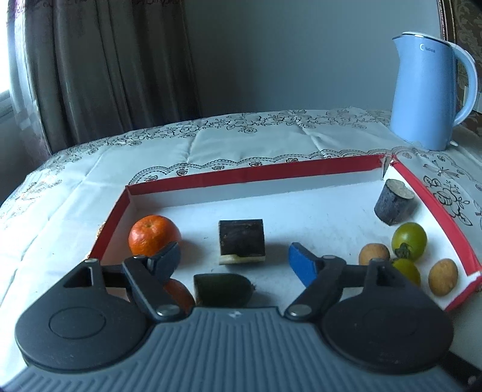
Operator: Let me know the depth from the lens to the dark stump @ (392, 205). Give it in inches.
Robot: 6.7 inches
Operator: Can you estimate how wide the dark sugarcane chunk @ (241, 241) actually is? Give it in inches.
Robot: 1.2 inches
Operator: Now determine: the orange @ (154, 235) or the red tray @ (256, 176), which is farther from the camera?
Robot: the red tray
